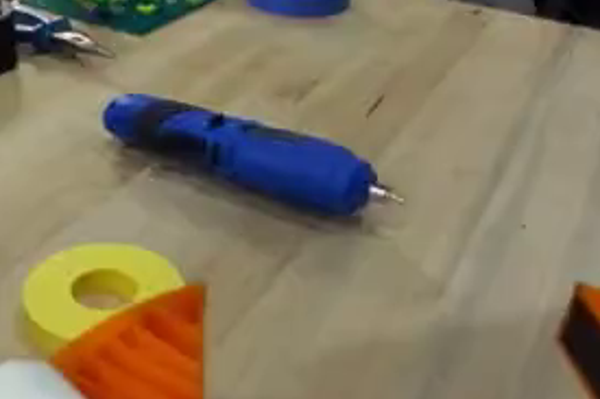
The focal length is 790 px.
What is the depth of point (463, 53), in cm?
79.3
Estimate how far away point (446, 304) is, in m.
0.462
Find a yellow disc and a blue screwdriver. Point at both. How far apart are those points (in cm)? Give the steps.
Yellow disc: at (99, 277), depth ≈ 45.0 cm
Blue screwdriver: at (278, 162), depth ≈ 52.4 cm
Offset in the image plane ≈ 13.2 cm
Depth offset = 52.4 - 45.0 = 7.4 cm
Straight-line distance = sqrt(offset in the image plane^2 + depth offset^2) = sqrt(13.2^2 + 7.4^2) = 15.1 cm
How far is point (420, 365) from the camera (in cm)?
41.9
